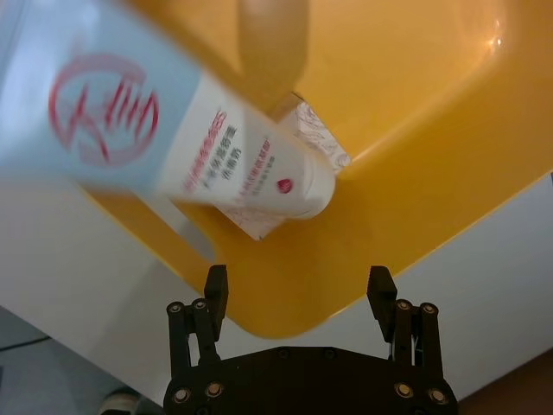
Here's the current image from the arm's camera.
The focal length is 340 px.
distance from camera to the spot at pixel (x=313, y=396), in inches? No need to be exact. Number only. 4
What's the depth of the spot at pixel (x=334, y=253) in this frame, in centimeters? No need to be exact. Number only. 25
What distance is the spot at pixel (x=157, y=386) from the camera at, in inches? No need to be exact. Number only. 16
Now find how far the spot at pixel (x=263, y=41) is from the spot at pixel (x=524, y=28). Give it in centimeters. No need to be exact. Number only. 20
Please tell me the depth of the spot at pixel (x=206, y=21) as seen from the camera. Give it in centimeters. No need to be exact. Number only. 23
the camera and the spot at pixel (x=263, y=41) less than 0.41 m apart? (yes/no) yes
